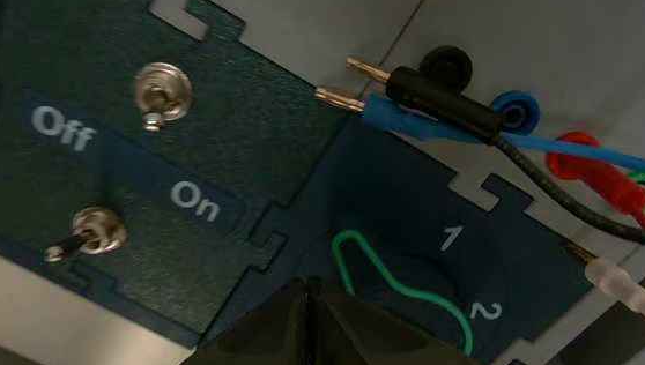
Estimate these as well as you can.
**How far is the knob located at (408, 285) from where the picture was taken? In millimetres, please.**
That's 159 millimetres.

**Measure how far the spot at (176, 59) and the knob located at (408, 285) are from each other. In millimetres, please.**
My estimate is 99 millimetres.

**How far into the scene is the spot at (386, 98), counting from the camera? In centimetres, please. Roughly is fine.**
Around 14 centimetres.

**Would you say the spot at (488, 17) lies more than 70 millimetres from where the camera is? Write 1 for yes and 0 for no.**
1

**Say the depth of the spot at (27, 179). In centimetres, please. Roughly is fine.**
15 centimetres, roughly.

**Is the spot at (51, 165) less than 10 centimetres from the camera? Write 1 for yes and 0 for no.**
0

